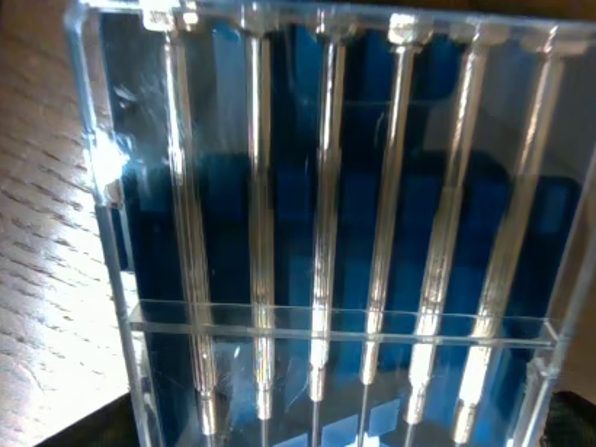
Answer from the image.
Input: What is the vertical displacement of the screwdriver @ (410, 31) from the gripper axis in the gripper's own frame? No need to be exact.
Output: Up: 7 centimetres.
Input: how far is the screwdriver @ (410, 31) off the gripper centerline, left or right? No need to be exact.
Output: Right: 1 centimetre.
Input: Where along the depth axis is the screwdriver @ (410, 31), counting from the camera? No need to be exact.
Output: 6 centimetres.
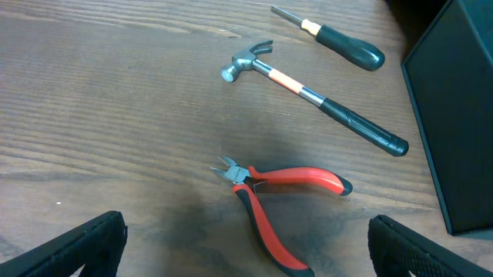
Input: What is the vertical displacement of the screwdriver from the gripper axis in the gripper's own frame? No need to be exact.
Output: Up: 4 centimetres.
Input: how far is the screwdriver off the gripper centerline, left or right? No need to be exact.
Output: Right: 12 centimetres.
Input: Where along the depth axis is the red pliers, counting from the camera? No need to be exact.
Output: 19 centimetres.
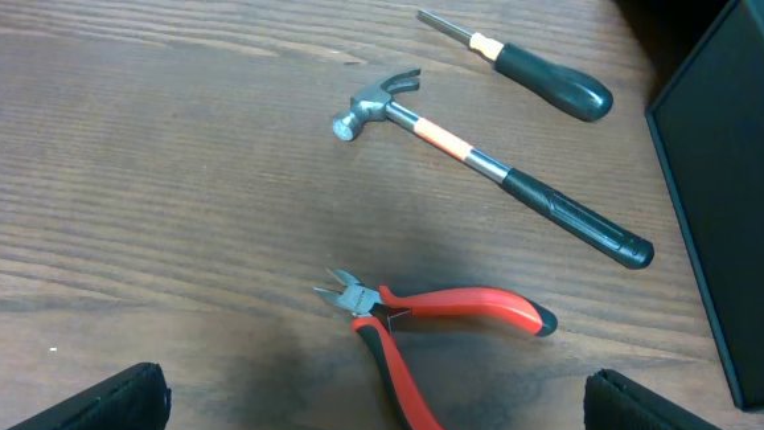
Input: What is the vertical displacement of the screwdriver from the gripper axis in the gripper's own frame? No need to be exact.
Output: Up: 4 centimetres.
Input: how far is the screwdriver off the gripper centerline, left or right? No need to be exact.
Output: Right: 12 centimetres.
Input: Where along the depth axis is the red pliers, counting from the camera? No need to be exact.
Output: 19 centimetres.
